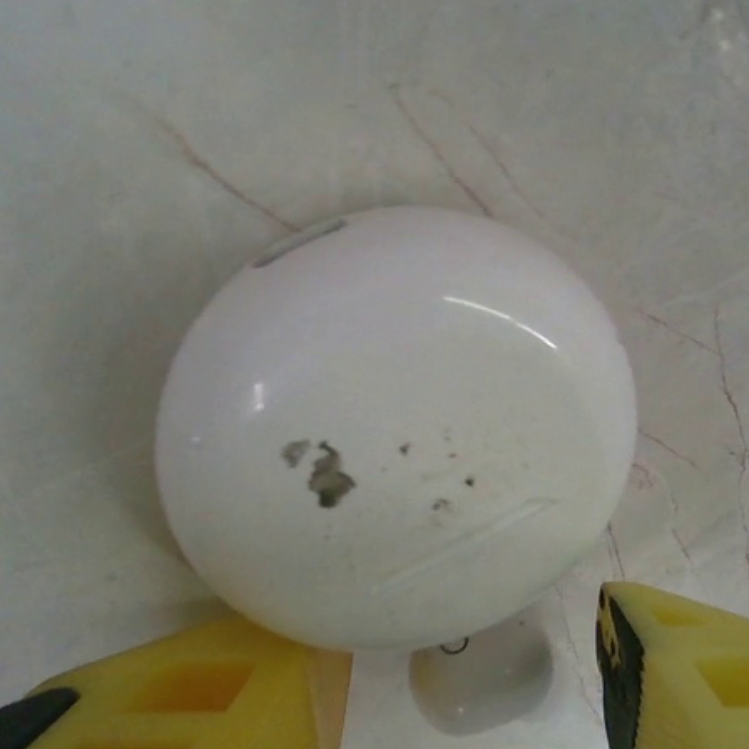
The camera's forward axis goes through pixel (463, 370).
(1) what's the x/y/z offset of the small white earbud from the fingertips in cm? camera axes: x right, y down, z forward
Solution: (0.1, 1.7, 1.6)
